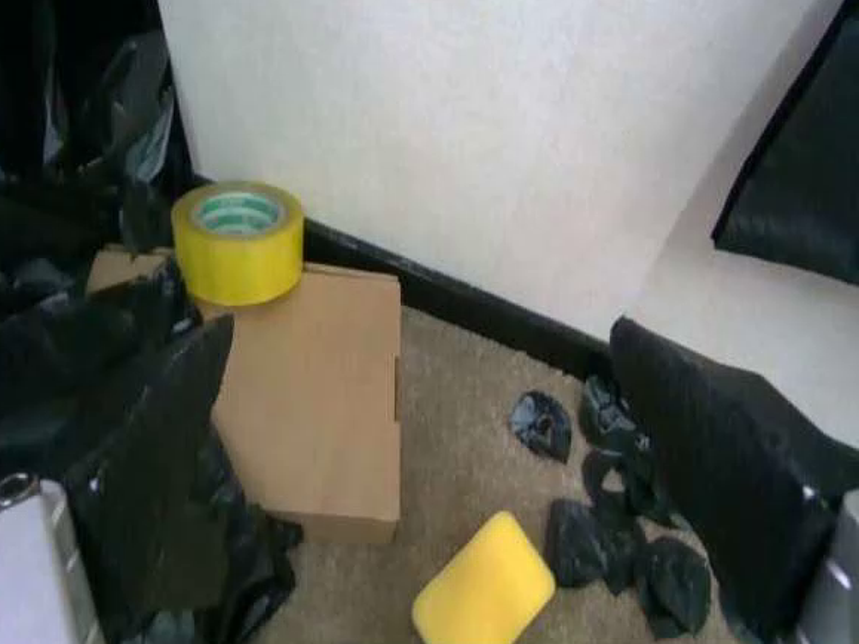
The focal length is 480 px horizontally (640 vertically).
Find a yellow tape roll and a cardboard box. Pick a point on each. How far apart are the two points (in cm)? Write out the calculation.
Yellow tape roll: at (238, 241), depth ~ 41.0 cm
Cardboard box: at (318, 382), depth ~ 43.1 cm
Offset in the image plane ~ 11.3 cm
Depth offset = 43.1 - 41.0 = 2.1 cm
Total distance = sqrt(offset in the image plane**2 + depth offset**2) = sqrt(11.3**2 + 2.1**2) = 11.5 cm
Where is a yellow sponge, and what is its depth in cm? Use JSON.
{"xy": [484, 601], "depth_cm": 40.2}
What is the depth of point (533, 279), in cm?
46.6
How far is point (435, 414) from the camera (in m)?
0.493
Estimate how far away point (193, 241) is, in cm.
41.2
